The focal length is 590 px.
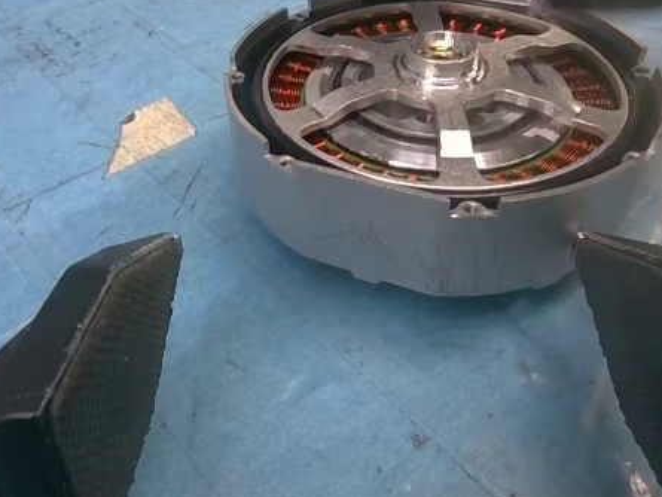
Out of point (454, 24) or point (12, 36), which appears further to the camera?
point (12, 36)

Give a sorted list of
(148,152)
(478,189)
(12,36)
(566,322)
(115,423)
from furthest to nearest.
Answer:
(12,36) > (148,152) > (566,322) > (478,189) > (115,423)

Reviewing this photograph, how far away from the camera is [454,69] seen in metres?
0.12

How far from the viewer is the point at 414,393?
0.364ft

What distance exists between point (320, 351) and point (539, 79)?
7.2cm

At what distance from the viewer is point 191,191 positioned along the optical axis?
151 millimetres

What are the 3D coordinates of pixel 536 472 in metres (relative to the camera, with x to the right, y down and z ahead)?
(0.034, 0.037, 0.101)

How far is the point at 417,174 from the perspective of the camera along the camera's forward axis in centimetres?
10.4

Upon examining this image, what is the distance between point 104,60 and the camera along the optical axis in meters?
0.20

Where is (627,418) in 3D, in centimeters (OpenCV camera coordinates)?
(4.4, 2.5, 8.8)

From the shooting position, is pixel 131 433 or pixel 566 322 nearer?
pixel 131 433

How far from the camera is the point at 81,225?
0.469 ft

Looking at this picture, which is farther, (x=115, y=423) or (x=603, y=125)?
(x=603, y=125)

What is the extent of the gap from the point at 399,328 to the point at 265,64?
2.50 inches

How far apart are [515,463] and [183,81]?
14.9 cm

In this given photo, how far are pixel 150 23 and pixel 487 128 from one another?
15.7cm

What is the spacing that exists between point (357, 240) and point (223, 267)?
3.9cm

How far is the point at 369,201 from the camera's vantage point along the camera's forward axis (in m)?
0.10

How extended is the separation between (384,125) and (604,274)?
0.05 m

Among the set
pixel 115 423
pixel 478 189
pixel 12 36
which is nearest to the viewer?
pixel 115 423

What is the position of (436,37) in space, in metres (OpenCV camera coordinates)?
(0.023, -0.046, 0.125)

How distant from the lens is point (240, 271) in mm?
131

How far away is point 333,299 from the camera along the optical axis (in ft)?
0.41
